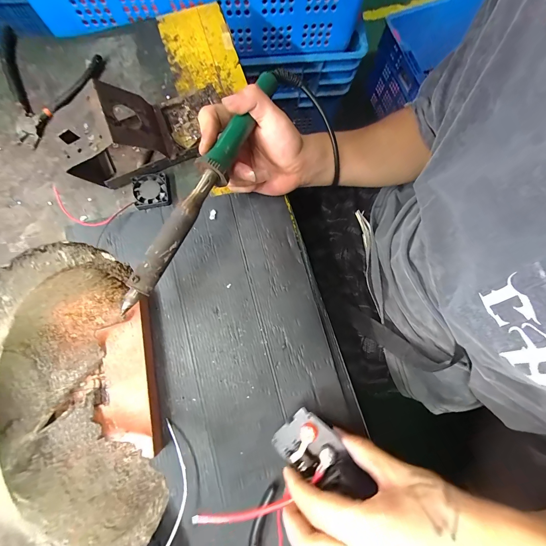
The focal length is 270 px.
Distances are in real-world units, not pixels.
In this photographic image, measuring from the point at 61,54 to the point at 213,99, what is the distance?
0.733ft

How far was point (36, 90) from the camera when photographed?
347 millimetres

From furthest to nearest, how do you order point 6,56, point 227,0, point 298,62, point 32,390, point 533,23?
point 298,62, point 227,0, point 6,56, point 32,390, point 533,23

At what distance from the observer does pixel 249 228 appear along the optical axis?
12.69 inches

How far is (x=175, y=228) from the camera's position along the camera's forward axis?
22.6 cm

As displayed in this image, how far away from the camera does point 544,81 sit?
200mm

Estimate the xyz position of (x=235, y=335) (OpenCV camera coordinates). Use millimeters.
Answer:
(-42, 70, 301)

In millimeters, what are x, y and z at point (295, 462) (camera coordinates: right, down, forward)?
(21, 173, 246)

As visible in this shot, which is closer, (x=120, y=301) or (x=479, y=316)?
(x=479, y=316)

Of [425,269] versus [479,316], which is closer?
[479,316]

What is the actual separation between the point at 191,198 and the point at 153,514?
25.1 cm

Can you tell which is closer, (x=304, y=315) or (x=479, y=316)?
(x=479, y=316)

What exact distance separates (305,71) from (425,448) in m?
0.694

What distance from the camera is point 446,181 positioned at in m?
0.315

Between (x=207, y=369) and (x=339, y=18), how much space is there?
61.4cm

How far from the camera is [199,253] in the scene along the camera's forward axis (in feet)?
1.041

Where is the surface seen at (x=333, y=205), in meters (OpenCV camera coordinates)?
(0.101, -0.113, 0.454)

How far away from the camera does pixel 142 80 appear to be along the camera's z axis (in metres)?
0.363

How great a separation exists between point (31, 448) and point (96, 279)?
15.8 centimetres

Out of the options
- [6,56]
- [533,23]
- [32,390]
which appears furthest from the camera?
[6,56]

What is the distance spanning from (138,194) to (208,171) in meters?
0.130

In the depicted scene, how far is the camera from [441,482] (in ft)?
0.651

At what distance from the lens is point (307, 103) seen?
0.633m
